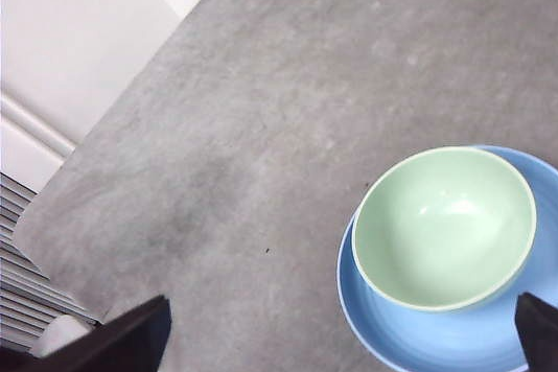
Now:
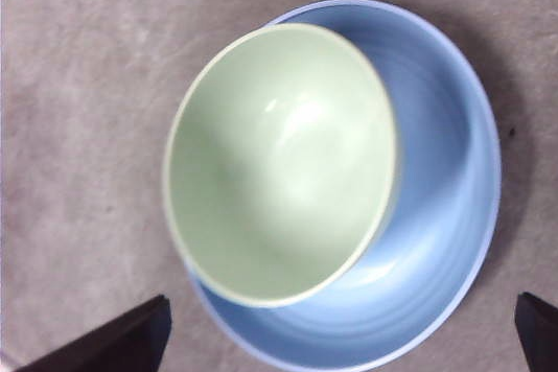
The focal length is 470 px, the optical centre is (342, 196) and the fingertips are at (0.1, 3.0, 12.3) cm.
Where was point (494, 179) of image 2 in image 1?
out of view
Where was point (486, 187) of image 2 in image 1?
out of view
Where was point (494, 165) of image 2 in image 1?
out of view
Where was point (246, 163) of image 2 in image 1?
[400, 232]
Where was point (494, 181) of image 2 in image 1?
out of view
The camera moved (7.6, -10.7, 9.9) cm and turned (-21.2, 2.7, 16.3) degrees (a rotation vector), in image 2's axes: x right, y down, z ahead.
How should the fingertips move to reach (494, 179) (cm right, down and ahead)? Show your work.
Match in image 1: out of view, so can't triangulate
Depth ≈ 21.0 cm
Right of the camera = (x - centre x) × depth / focal length = (494 - 342) × 21.0 / 470 = 6.8 cm
Down from the camera = (y - centre y) × depth / focal length = (179 - 196) × 21.0 / 470 = -0.8 cm
Offset = (right, down, depth) - fingertips = (6.8, -0.8, 21.0) - (0.1, 3.0, 12.3) = (6.7, -3.8, 8.7) cm
Between the fingers? no
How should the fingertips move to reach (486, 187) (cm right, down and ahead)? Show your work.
Match in image 1: out of view, so can't triangulate
Depth ≈ 22.0 cm
Right of the camera = (x - centre x) × depth / focal length = (486 - 342) × 22.0 / 470 = 6.7 cm
Down from the camera = (y - centre y) × depth / focal length = (187 - 196) × 22.0 / 470 = -0.4 cm
Offset = (right, down, depth) - fingertips = (6.7, -0.4, 22.0) - (0.1, 3.0, 12.3) = (6.6, -3.4, 9.7) cm
Between the fingers? no
